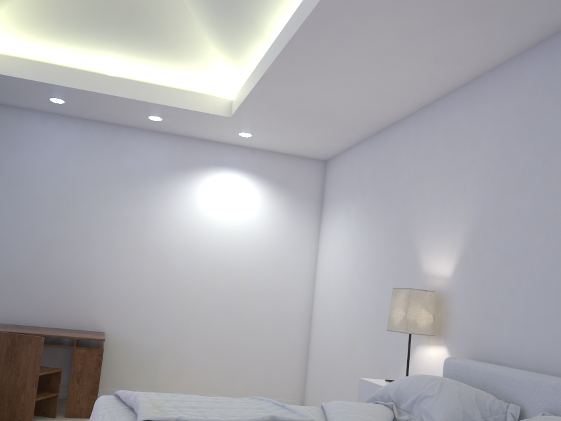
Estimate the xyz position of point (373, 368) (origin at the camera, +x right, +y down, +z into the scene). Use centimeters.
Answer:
(70, 119, 435)

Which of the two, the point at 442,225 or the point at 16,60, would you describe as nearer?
the point at 442,225

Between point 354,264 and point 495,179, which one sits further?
point 354,264

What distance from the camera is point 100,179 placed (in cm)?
531

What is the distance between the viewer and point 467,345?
3.31 m

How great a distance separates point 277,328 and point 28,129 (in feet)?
9.64

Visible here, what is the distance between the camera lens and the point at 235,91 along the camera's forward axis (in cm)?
499

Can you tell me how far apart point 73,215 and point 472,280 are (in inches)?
138

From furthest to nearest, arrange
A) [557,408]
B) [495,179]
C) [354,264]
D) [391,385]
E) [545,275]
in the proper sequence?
[354,264]
[495,179]
[391,385]
[545,275]
[557,408]

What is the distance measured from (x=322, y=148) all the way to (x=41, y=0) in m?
2.65

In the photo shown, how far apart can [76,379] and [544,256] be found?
3.36m

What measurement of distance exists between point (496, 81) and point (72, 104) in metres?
3.39

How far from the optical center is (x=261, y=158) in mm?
5794

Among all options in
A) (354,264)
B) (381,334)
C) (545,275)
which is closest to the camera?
(545,275)

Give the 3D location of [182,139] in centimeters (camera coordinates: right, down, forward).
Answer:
(-94, -67, 558)

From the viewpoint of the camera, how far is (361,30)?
10.4ft

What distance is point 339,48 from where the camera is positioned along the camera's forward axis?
3.42m

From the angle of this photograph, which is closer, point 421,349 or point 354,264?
point 421,349

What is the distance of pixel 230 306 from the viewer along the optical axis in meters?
5.52

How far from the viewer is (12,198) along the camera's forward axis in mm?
5068

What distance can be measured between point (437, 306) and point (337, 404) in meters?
1.23

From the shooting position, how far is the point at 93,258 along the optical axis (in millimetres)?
5203

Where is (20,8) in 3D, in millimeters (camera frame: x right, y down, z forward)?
(-1885, -1465, 4260)
